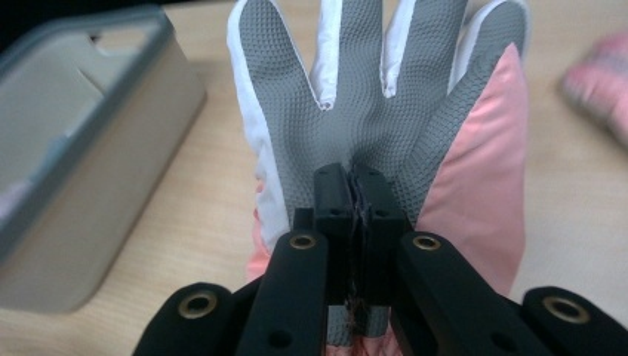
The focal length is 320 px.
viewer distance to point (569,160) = 20.8 cm
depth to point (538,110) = 23.5 cm
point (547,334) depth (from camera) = 5.0 cm
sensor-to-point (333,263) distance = 8.1 cm
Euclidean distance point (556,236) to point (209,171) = 25.8 cm
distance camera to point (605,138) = 21.0 cm
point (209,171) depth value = 28.7 cm
